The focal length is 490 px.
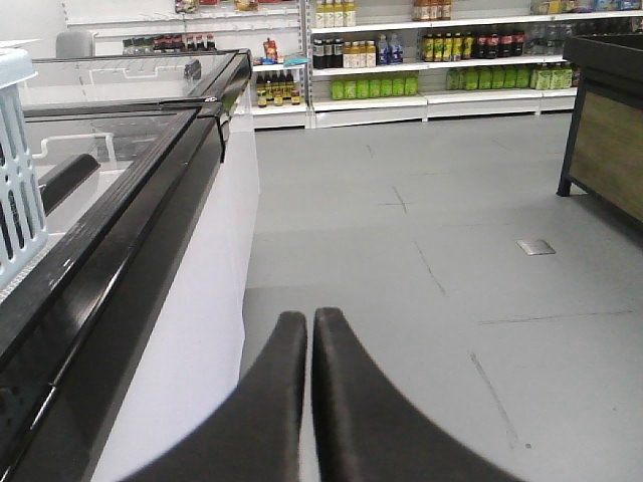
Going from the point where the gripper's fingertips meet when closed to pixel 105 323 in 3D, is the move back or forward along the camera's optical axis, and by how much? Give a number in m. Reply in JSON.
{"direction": "forward", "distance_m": 0.215}

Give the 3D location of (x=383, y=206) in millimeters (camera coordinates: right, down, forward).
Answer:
(375, -65, 2523)

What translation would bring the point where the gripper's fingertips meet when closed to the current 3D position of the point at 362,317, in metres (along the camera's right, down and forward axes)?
(0.178, 0.308, 1.569)

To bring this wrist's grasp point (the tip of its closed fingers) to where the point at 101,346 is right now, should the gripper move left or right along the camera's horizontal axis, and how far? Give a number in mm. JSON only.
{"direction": "left", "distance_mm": 136}

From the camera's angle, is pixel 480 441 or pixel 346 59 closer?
pixel 480 441

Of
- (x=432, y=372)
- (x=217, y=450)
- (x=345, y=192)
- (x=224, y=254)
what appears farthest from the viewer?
(x=345, y=192)

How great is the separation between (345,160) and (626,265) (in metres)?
1.733

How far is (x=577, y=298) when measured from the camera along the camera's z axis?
1.735 m

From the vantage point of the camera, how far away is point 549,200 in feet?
8.170

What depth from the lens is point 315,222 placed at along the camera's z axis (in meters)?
2.396

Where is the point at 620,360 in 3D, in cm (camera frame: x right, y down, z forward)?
(90.2, 41.3, 144.8)

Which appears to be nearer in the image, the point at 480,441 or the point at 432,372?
the point at 480,441

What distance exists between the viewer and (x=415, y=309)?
171.8 centimetres

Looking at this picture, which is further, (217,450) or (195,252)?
(195,252)

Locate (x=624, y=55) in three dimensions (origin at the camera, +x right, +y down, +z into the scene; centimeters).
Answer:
(118.5, -61.6, 187.7)

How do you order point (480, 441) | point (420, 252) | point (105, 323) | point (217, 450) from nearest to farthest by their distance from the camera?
point (217, 450)
point (105, 323)
point (480, 441)
point (420, 252)

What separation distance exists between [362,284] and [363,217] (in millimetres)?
601

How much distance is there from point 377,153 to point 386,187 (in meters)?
0.619

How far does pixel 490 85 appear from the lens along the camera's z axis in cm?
411.6

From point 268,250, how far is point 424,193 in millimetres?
972

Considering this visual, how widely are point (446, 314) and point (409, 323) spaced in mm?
140

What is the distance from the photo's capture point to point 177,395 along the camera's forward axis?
0.559m

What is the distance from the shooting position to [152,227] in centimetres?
44.9

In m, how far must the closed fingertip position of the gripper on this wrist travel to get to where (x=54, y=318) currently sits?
0.262

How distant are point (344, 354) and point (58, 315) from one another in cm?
28.5

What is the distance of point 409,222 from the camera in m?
2.349

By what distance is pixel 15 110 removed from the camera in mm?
358
